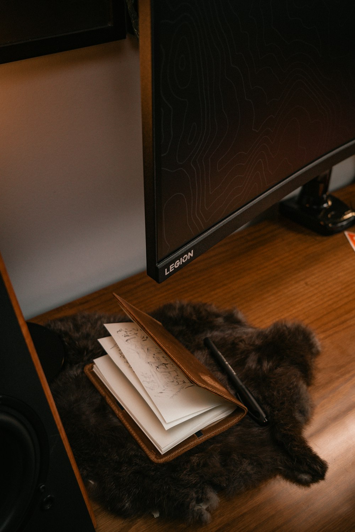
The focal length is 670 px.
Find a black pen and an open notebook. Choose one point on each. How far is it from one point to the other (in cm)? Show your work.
Black pen: at (238, 387), depth ≈ 85.8 cm
Open notebook: at (160, 387), depth ≈ 80.8 cm
Offset in the image plane ≈ 9.9 cm
Depth offset = 85.8 - 80.8 = 5.0 cm
Distance = sqrt(offset in the image plane^2 + depth offset^2) = sqrt(9.9^2 + 5.0^2) = 11.1 cm
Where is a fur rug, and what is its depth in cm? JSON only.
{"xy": [213, 457], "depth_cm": 78.0}
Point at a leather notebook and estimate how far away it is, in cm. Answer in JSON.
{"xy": [187, 370], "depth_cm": 77.7}
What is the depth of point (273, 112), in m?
0.85
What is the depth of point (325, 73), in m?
0.92
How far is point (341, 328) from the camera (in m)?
0.96
